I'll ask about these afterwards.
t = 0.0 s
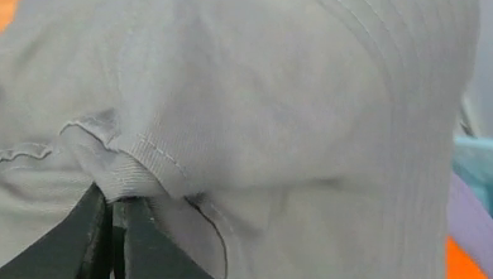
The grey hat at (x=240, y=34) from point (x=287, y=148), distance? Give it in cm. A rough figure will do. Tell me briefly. About 3 cm apart.
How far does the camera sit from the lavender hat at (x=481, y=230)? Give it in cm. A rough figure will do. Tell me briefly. Maybe 48 cm.
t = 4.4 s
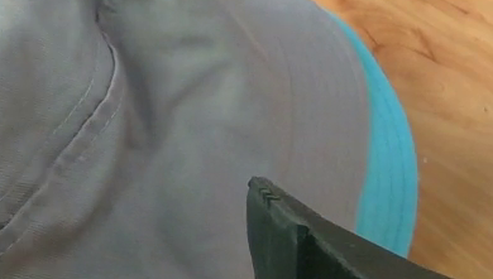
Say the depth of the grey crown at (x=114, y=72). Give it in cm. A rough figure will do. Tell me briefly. 14 cm or so.
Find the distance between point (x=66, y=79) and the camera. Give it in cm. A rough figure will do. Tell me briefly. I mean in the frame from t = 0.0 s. Depth: 16 cm.
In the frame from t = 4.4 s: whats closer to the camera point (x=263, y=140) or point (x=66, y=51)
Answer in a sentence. Point (x=66, y=51) is nearer the lens.
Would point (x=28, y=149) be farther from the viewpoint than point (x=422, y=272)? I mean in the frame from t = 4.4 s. Yes.
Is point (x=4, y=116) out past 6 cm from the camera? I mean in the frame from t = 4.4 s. Yes.
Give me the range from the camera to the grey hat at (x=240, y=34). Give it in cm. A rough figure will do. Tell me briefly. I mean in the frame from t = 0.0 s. About 15 cm.
